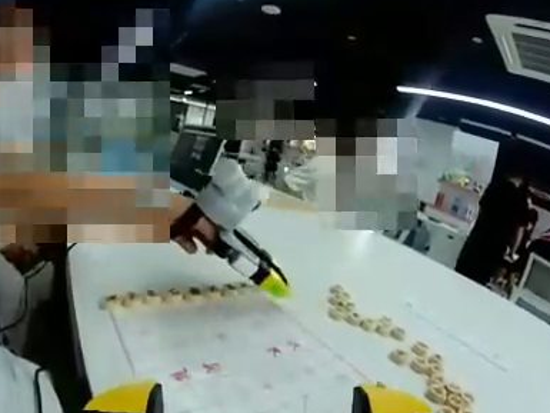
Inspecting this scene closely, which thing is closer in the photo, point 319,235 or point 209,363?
point 209,363

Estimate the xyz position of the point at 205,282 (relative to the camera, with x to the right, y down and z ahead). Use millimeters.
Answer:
(-114, 122, 468)

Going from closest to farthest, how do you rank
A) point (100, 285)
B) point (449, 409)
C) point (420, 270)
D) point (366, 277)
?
1. point (449, 409)
2. point (100, 285)
3. point (366, 277)
4. point (420, 270)

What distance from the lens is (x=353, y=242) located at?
0.994m

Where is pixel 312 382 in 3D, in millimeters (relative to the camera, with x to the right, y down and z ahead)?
(44, 194, 293)

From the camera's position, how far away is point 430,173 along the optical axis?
4.269m

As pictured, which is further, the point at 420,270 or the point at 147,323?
the point at 420,270

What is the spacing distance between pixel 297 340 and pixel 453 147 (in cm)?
468.8

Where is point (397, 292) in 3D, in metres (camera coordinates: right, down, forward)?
(0.291, 0.193, 0.643)

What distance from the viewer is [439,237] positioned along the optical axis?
124.69 inches

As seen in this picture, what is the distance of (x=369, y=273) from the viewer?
0.724 metres

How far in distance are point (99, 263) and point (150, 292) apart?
5.02 inches

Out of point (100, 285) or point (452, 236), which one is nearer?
point (100, 285)

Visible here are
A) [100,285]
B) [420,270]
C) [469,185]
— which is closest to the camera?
[100,285]

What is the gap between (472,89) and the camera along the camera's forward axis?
123.92 inches

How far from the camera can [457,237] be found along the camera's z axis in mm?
3000

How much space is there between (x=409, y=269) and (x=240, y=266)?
0.669m

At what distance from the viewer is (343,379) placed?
30.9cm

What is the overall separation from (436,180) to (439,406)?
4.538m

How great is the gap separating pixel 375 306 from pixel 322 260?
21.5 centimetres

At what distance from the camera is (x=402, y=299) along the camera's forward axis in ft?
1.977

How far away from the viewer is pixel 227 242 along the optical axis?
1.235 feet

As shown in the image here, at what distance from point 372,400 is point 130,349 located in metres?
0.275
